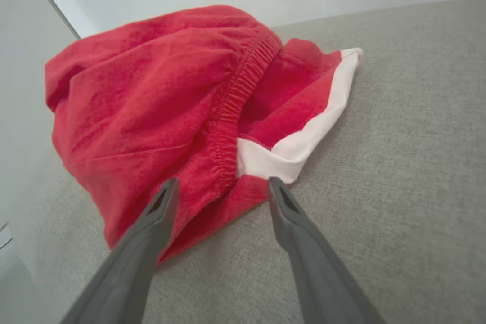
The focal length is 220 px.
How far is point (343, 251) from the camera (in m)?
0.101
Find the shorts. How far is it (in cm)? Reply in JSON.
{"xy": [158, 112], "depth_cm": 12.0}
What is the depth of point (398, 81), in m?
0.146
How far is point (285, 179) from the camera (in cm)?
13.0
